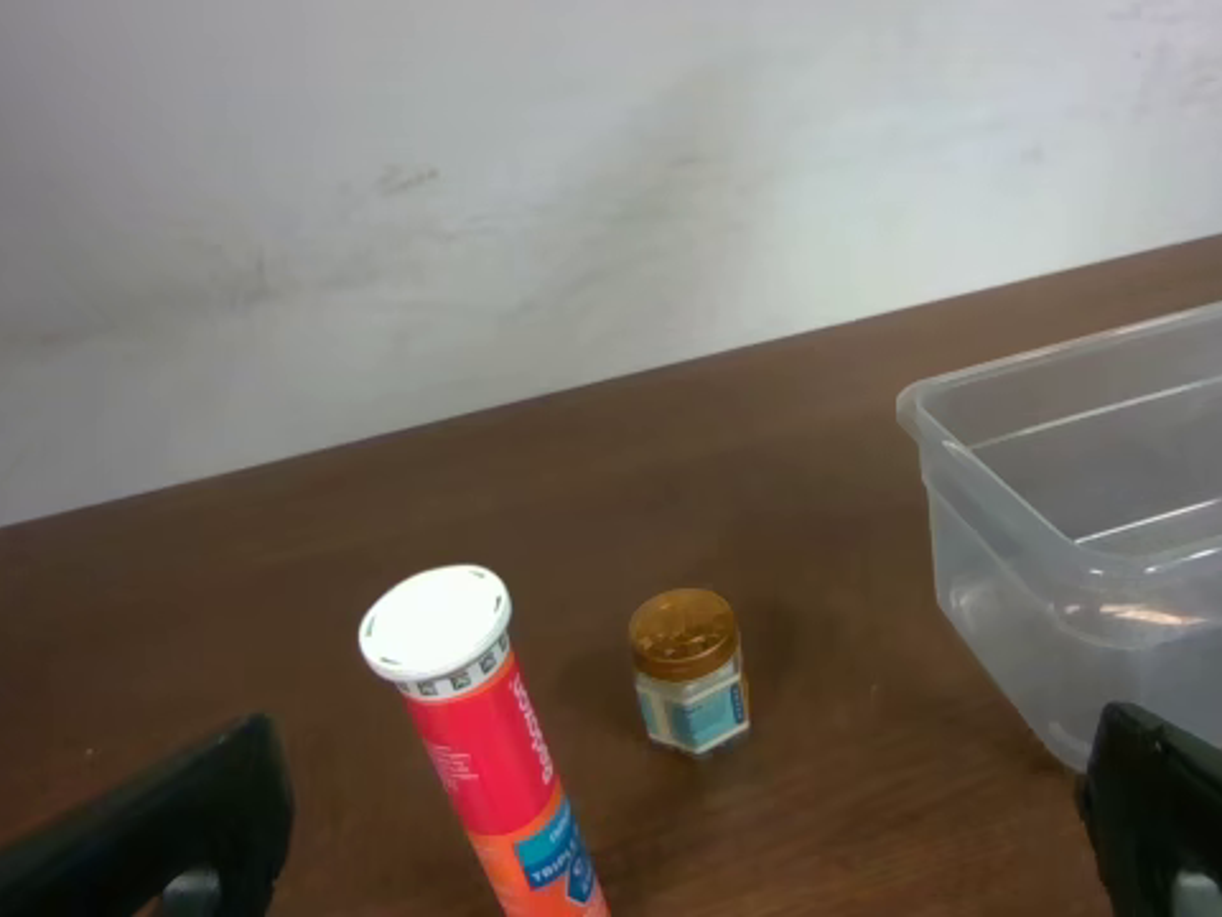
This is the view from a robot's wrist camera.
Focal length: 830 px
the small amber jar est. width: 37 millimeters
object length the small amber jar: 60 millimeters
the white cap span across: 33 millimeters
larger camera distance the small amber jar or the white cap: the small amber jar
